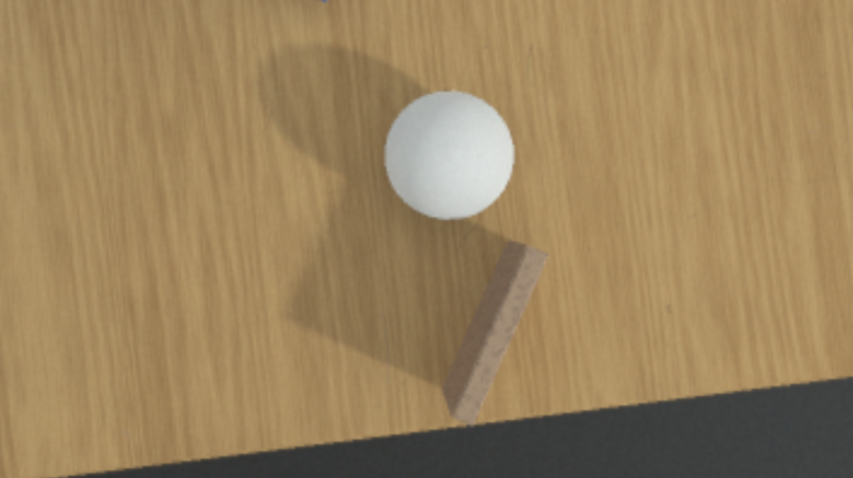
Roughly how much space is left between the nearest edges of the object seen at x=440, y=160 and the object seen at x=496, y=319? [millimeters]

16

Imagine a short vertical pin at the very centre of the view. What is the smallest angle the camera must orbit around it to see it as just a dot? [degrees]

4

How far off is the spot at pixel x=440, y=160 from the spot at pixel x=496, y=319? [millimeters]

52

